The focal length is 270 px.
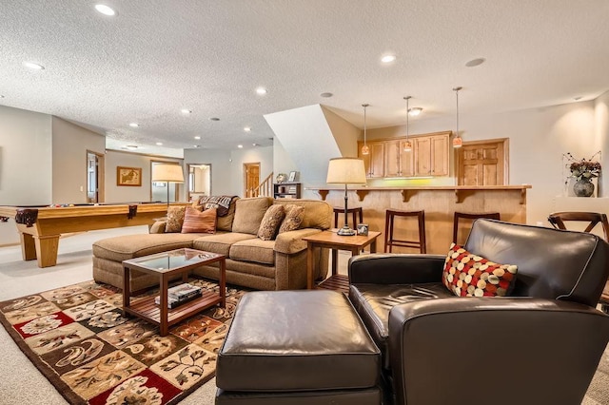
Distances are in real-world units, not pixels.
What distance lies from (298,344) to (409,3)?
2.59 metres

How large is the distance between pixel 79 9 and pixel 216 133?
466cm

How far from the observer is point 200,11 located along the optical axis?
7.48ft

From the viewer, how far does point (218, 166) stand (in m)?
9.30

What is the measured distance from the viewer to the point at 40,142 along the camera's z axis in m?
5.18

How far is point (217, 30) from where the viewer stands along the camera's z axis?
2.54 m

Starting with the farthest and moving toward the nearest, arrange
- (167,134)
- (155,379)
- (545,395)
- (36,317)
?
1. (167,134)
2. (36,317)
3. (155,379)
4. (545,395)

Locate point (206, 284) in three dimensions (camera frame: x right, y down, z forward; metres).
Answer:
(-1.03, 0.86, 2.82)

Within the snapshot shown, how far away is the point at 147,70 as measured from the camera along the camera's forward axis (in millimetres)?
3359

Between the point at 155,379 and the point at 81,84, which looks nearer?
the point at 155,379

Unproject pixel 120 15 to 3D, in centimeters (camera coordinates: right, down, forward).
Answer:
(-159, -161, 231)

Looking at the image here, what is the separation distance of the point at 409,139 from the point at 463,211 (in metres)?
2.72

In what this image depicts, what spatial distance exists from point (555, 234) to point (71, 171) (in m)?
7.78

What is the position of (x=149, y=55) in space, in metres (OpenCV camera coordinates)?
(-1.72, -1.63, 2.99)

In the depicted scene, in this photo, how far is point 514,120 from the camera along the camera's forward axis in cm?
506

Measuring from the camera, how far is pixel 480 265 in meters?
1.35

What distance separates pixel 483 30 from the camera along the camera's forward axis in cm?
253

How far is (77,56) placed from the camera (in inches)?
118

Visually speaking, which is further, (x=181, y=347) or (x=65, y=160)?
(x=65, y=160)

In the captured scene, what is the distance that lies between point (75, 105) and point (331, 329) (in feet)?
19.1

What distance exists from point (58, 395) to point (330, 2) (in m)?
3.03

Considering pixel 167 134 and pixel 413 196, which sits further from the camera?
pixel 167 134

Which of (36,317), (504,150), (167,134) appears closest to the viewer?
(36,317)
